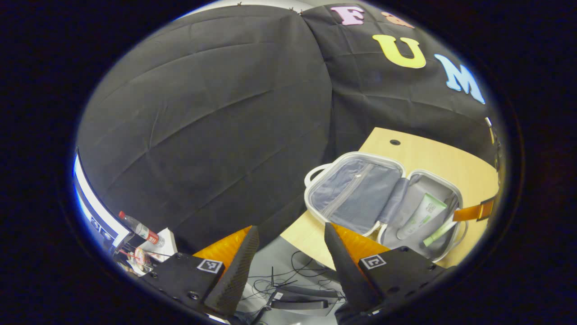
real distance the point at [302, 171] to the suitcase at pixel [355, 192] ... 746 millimeters
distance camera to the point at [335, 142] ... 1399 millimeters
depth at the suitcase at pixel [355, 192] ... 398 millimeters
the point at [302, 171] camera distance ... 1138 millimeters
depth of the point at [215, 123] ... 585 millimeters
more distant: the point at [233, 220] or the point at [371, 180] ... the point at [233, 220]
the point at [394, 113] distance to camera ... 795 millimeters
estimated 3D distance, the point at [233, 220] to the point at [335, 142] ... 1207 millimeters
